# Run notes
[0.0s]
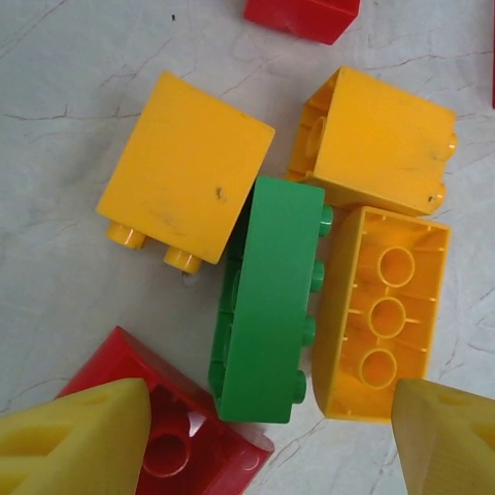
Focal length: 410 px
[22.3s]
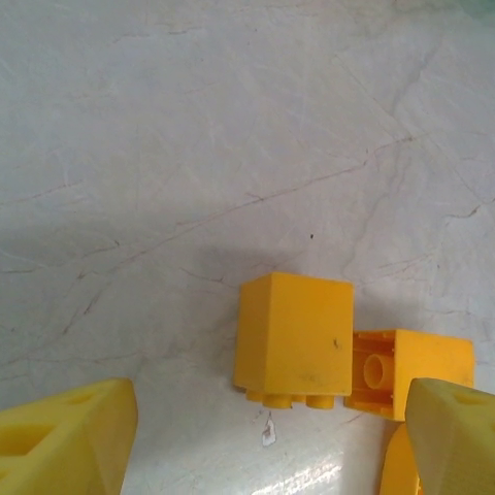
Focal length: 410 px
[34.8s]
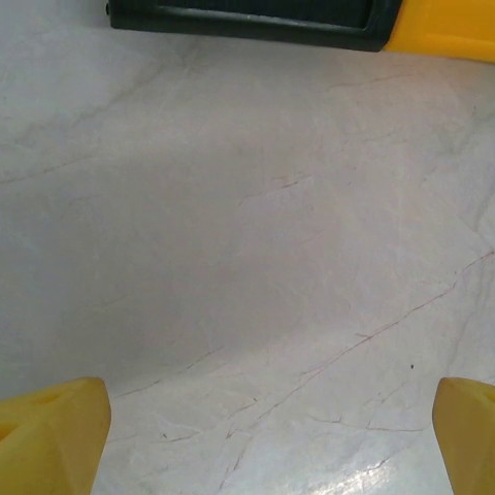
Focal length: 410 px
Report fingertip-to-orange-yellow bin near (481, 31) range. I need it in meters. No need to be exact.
Approximately 0.21 metres.
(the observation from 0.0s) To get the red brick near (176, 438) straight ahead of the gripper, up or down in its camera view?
Down.
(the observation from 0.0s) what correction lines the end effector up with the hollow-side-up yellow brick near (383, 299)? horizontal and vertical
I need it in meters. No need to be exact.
Right by 0.03 metres; up by 0.00 metres.
